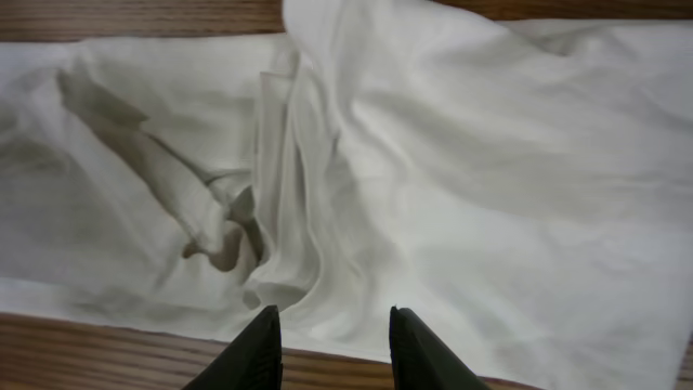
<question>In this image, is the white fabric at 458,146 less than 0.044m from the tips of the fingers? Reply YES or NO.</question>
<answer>NO</answer>
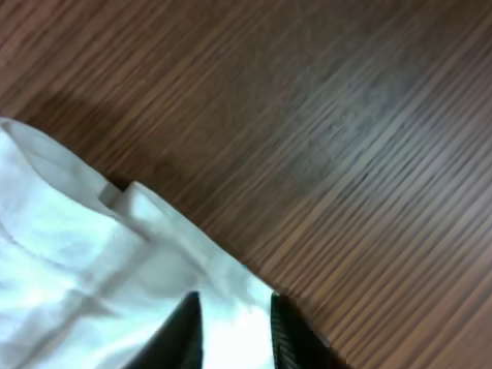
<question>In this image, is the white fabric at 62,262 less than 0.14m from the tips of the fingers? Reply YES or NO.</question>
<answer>YES</answer>
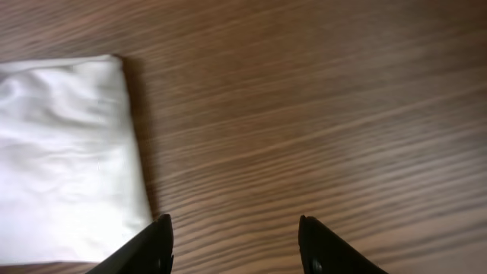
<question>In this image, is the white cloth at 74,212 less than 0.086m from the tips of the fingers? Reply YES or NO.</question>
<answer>NO</answer>
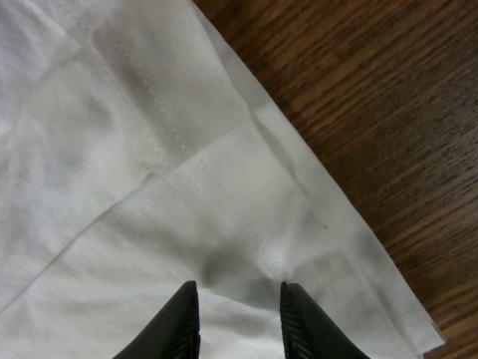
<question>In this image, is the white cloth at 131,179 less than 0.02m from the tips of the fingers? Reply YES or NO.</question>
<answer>NO</answer>
